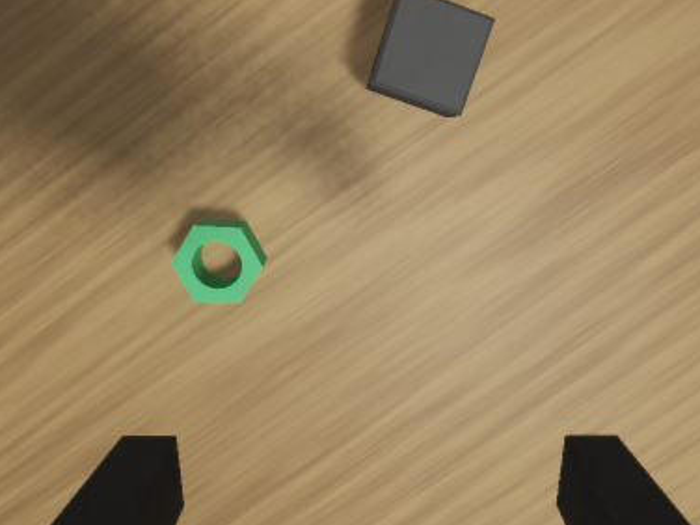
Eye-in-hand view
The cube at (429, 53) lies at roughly 0.163m from the camera.
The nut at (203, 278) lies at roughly 0.198m from the camera.
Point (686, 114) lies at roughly 0.196m from the camera.
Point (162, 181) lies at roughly 0.199m from the camera.
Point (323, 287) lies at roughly 0.209m from the camera.
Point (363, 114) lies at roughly 0.195m from the camera.
